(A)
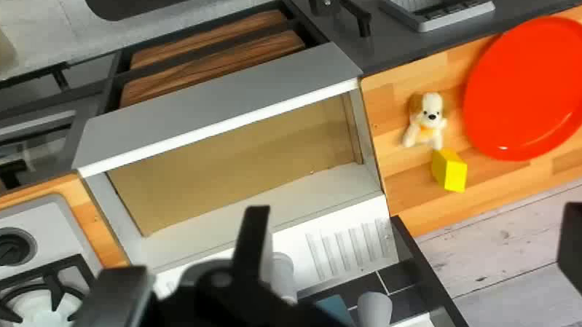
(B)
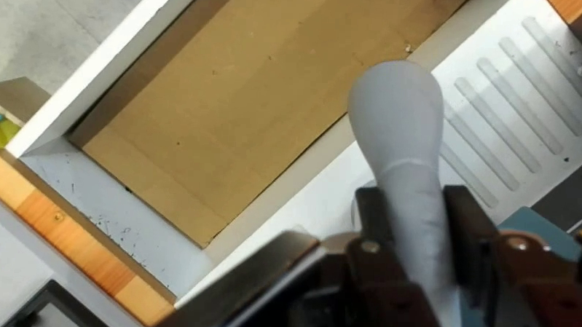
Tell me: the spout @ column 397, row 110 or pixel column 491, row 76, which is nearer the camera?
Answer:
The spout @ column 397, row 110
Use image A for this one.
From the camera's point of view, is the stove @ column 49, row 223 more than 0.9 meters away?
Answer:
Nope
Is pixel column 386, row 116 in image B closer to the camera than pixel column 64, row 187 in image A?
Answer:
Yep
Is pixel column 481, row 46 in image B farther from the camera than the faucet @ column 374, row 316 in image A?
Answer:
Nope
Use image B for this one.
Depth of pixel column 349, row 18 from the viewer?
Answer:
0.426 meters
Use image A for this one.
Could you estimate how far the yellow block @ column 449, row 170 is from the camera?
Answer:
0.631 meters
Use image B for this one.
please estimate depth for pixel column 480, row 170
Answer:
0.362 meters
